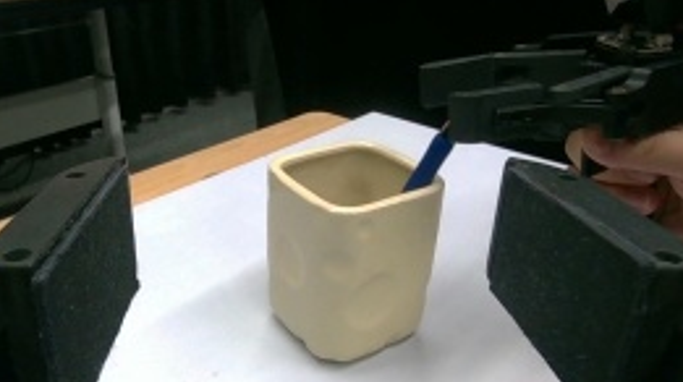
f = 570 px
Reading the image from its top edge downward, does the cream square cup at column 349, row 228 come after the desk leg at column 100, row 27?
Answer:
yes
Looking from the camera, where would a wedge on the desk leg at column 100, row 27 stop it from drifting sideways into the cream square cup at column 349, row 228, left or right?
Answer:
right
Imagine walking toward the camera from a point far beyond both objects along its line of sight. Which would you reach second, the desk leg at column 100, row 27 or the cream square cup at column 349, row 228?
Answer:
the cream square cup
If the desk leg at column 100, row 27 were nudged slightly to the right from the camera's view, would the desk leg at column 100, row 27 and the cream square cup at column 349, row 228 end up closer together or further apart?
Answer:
closer together
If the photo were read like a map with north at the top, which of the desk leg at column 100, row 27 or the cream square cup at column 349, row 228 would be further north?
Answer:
the desk leg
